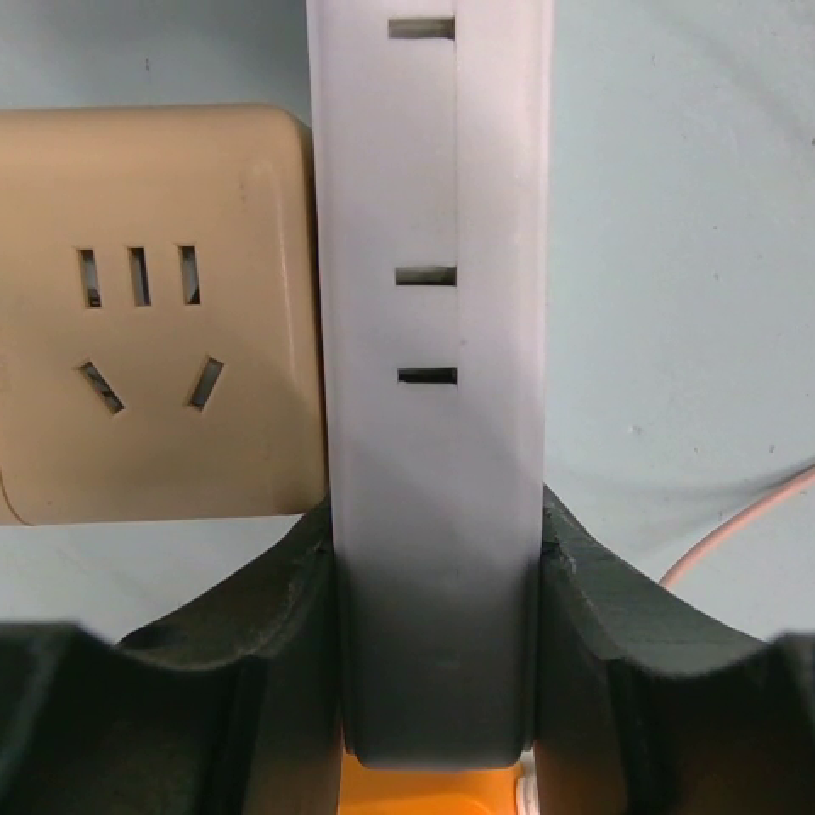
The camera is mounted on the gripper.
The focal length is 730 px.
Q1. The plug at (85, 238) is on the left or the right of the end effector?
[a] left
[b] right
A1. a

